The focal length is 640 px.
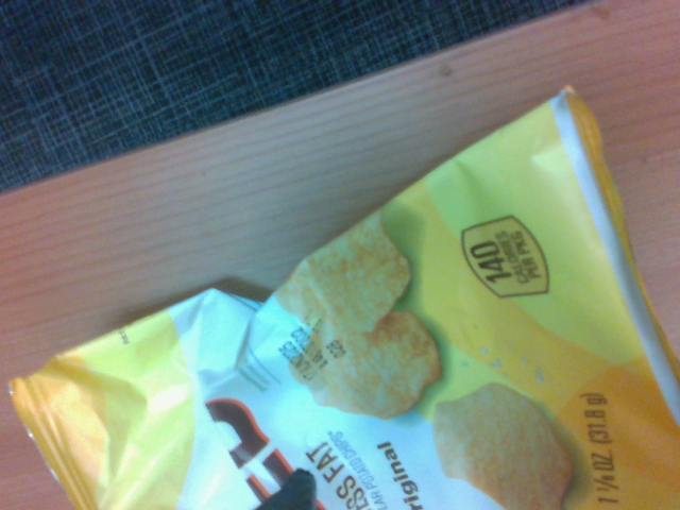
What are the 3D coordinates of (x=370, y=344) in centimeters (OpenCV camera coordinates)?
(0.6, 2.0, 13.7)

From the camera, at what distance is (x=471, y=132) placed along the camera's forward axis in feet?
0.46

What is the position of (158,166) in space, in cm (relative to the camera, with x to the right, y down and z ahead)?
(-4.3, -1.9, 15.1)

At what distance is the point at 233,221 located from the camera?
15.2 cm

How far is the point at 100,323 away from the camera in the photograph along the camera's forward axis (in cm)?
16.2

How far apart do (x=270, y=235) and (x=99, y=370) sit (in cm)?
5.1

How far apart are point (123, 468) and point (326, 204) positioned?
7.7cm

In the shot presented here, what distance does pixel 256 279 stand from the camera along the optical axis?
15.3cm

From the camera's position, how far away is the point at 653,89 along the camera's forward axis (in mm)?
134

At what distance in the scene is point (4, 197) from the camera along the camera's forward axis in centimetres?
15.8

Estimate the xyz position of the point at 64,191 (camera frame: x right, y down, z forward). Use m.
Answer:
(-0.066, -0.014, 0.156)

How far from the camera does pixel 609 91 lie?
13.5cm

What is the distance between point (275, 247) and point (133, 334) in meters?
0.04

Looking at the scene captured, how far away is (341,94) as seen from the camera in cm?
14.2

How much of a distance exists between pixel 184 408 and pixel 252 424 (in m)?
0.02

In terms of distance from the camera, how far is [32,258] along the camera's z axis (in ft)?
0.53

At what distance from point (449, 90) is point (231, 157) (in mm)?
51
